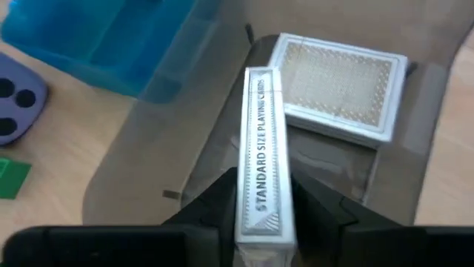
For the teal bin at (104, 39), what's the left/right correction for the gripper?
Maybe 5.9 inches left.
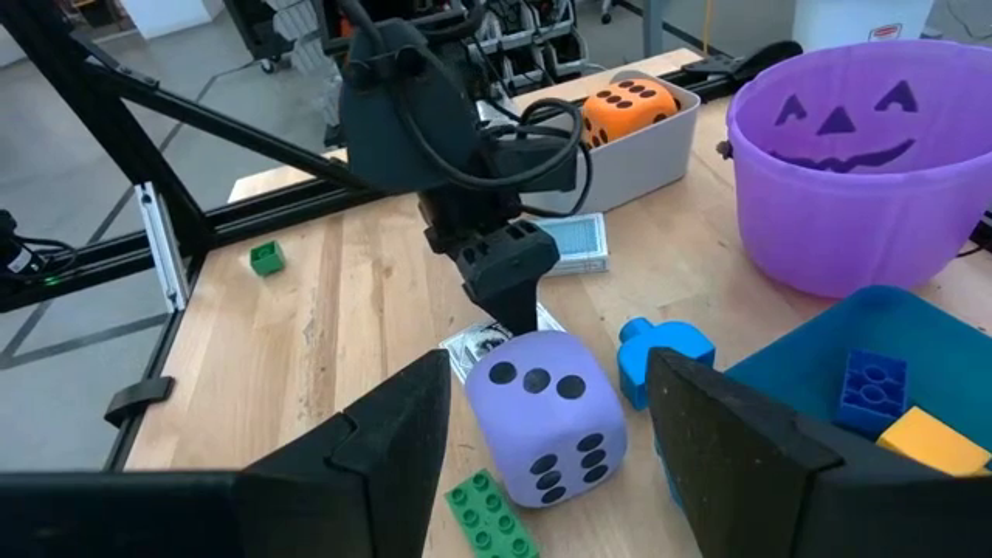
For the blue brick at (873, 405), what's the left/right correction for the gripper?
Maybe 8.5 inches right.
